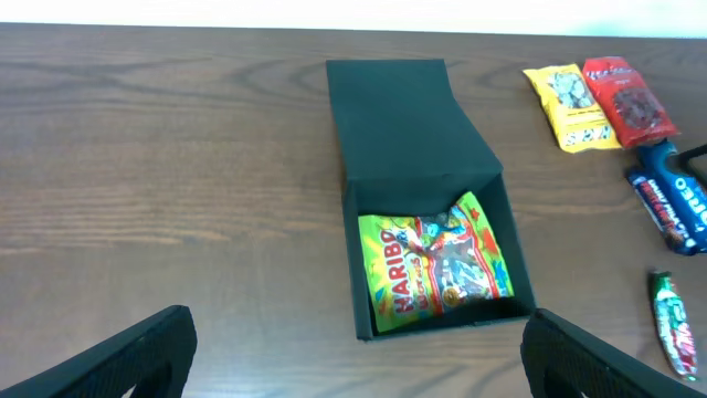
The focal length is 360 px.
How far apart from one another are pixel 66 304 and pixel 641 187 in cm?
80.4

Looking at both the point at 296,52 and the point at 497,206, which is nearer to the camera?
the point at 497,206

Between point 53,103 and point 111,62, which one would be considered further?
point 111,62

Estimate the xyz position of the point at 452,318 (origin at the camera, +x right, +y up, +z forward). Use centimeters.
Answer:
(12.4, -15.3, 45.9)

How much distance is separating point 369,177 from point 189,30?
399mm

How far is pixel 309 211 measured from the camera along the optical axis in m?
0.489

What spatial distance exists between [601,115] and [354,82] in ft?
1.333

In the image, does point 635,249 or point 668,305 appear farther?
point 635,249

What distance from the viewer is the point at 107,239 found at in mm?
444

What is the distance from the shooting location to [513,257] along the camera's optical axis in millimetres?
438

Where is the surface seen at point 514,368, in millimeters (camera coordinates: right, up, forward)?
(201, -215, 452)

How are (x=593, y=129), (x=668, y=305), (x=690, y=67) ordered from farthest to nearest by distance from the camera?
(x=690, y=67), (x=593, y=129), (x=668, y=305)

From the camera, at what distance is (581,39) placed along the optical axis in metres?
0.672

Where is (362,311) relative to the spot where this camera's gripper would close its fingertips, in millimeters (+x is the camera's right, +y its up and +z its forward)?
(9, -91, 306)

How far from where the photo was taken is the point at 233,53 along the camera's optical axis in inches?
22.17

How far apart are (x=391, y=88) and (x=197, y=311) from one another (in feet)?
1.369

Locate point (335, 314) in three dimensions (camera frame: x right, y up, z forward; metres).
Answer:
(-0.026, -0.144, 0.448)

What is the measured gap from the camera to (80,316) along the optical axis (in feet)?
1.350

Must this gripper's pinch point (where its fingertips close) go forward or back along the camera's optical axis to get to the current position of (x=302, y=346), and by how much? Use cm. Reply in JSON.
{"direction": "forward", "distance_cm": 33.5}

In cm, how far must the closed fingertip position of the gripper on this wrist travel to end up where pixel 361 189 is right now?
35.1

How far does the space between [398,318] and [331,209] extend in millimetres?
167

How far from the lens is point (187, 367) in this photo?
94mm

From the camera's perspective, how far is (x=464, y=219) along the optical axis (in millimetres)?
474

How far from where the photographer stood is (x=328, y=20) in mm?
609

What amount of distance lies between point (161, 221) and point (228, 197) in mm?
87

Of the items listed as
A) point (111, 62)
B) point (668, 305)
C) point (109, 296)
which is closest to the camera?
point (109, 296)

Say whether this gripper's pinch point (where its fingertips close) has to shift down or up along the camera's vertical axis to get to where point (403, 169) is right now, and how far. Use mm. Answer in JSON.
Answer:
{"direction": "up", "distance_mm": 70}
